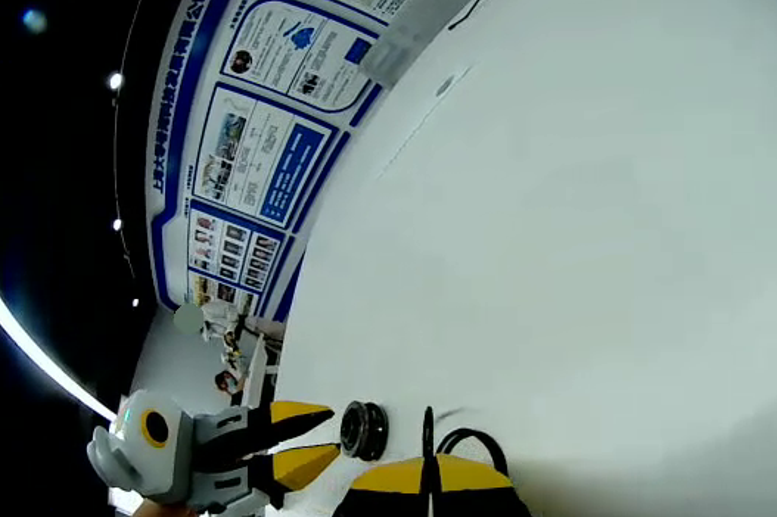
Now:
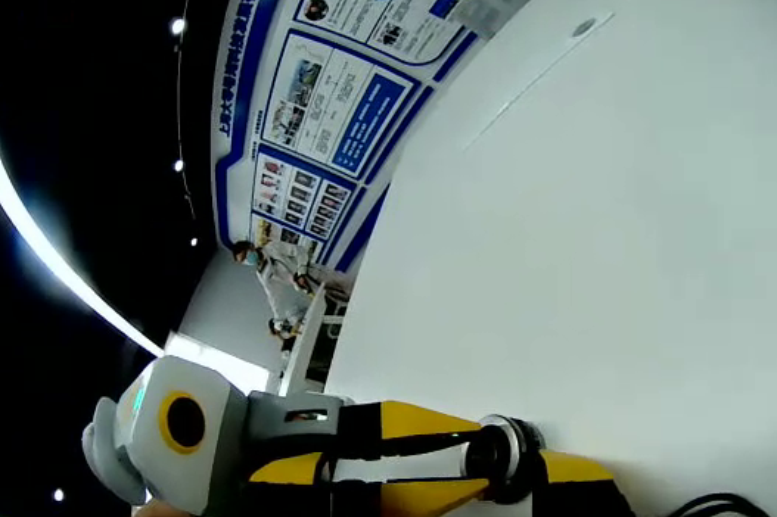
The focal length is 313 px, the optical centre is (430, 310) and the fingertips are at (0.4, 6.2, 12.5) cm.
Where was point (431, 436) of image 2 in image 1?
[300, 417]
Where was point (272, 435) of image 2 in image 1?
[210, 438]
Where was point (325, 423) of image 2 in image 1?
[240, 422]
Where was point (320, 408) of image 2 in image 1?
[237, 415]
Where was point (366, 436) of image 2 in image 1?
[264, 425]
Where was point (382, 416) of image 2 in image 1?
[271, 409]
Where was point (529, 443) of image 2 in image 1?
[374, 420]
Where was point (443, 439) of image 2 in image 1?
[309, 419]
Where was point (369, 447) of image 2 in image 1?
[270, 436]
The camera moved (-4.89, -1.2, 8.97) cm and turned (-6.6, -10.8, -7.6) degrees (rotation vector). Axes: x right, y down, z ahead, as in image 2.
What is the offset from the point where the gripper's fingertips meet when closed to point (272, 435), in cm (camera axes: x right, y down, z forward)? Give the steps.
Match in image 1: (210, 438)
Lens distortion: too large to triangulate
Depth ≈ 13.7 cm
Right of the camera ≈ -8.2 cm
Down from the camera ≈ 6.4 cm
From the fingertips = (right, down, depth) - fingertips = (-8.2, 6.4, 13.7) - (0.4, 6.2, 12.5) = (-8.6, 0.2, 1.2) cm
Between the fingers? no
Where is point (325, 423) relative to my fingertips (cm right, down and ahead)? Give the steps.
Match in image 1: (240, 422)
Lens distortion: too large to triangulate
Depth ≈ 14.2 cm
Right of the camera ≈ -5.3 cm
Down from the camera ≈ 5.6 cm
From the fingertips = (right, down, depth) - fingertips = (-5.3, 5.6, 14.2) - (0.4, 6.2, 12.5) = (-5.7, -0.6, 1.7) cm
Between the fingers? no
